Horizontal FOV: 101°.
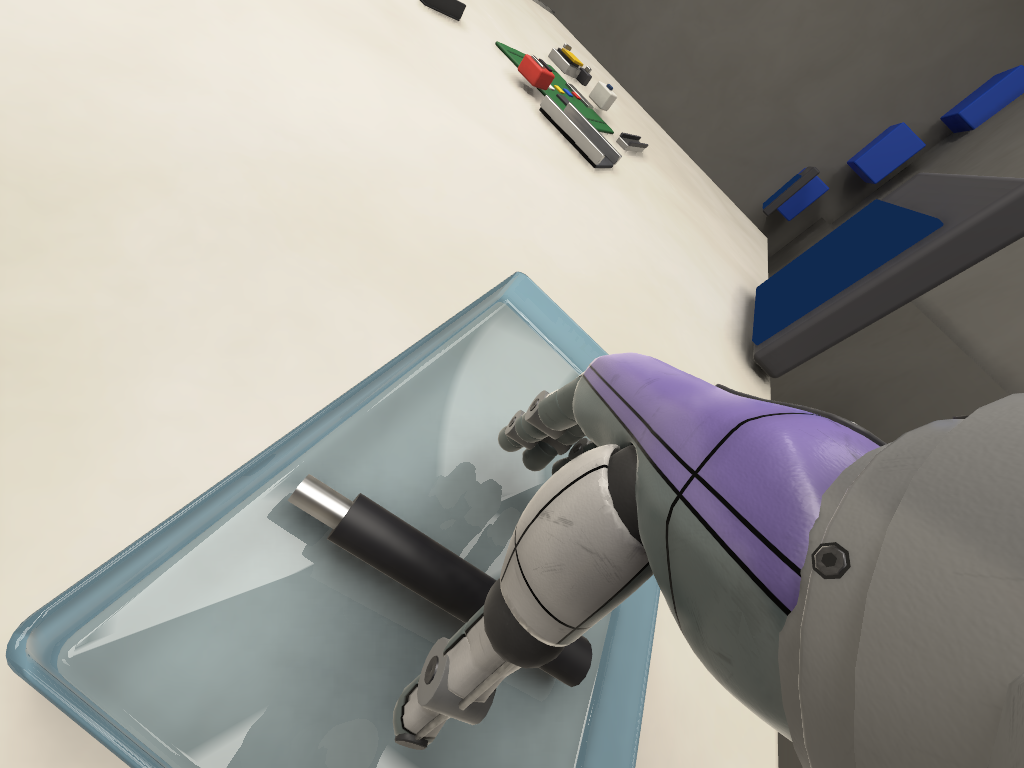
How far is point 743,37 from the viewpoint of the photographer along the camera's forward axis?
295.5cm

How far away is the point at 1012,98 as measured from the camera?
2277 millimetres

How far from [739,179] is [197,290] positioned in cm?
397.8

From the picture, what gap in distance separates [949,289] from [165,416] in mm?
1868

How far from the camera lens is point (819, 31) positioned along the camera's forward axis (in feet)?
9.091

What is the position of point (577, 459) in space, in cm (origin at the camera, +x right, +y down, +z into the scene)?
(1.5, 1.7, 9.6)

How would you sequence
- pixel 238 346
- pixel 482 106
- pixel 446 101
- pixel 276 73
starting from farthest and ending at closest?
pixel 482 106 > pixel 446 101 > pixel 276 73 > pixel 238 346

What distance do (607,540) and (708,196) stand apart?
1739 millimetres

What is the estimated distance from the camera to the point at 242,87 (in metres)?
0.298

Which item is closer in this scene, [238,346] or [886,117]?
[238,346]

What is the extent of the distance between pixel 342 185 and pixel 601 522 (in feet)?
1.018

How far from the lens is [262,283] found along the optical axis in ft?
0.711

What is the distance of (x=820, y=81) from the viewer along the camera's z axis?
112.75 inches

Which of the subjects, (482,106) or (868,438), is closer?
(868,438)

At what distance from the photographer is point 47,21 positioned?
0.231 metres

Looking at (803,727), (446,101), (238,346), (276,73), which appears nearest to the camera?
(803,727)

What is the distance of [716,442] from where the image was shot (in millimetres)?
69

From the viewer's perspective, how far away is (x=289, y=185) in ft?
0.885

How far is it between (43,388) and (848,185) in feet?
13.496

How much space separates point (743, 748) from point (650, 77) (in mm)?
4145

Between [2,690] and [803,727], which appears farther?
[2,690]

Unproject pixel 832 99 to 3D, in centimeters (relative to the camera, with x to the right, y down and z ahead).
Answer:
(219.7, -195.0, 287.2)

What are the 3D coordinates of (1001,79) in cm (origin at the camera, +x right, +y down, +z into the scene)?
(265.6, -165.2, 227.4)
